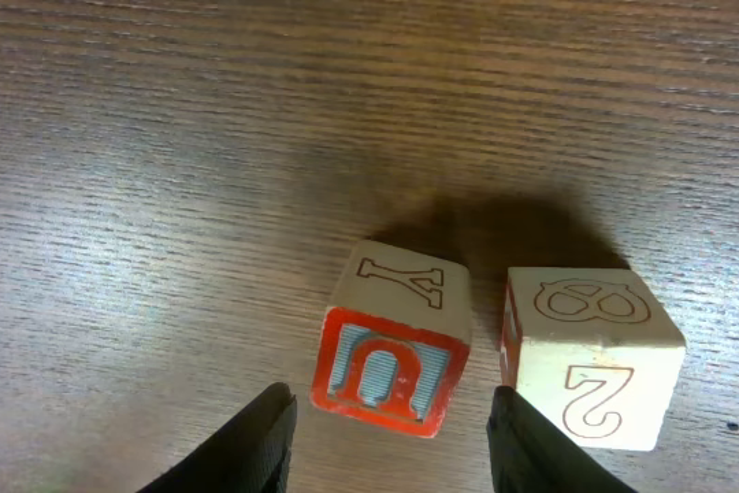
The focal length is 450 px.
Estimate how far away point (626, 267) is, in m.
0.11
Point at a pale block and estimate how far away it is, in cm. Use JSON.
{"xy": [397, 323], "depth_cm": 8.9}
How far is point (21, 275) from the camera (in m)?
0.14
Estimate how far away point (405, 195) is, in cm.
10.8
